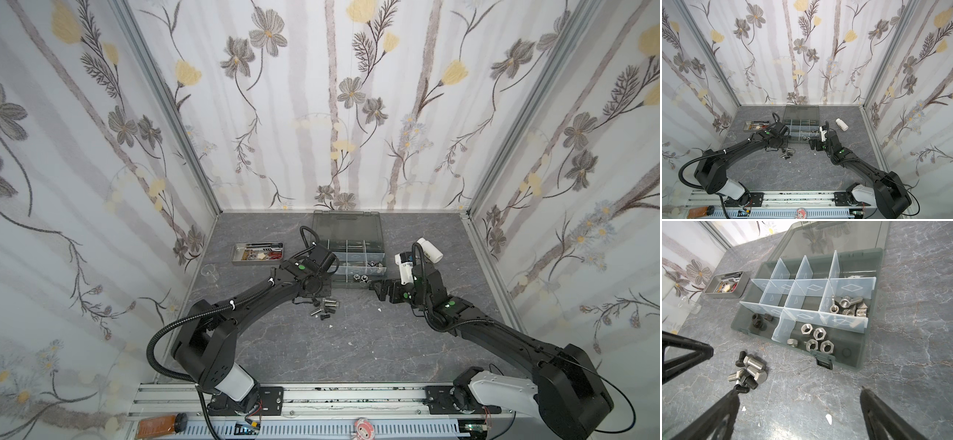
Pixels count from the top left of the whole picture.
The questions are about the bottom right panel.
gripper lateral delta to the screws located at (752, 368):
left by 10.3 cm
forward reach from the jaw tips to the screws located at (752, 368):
14.5 cm
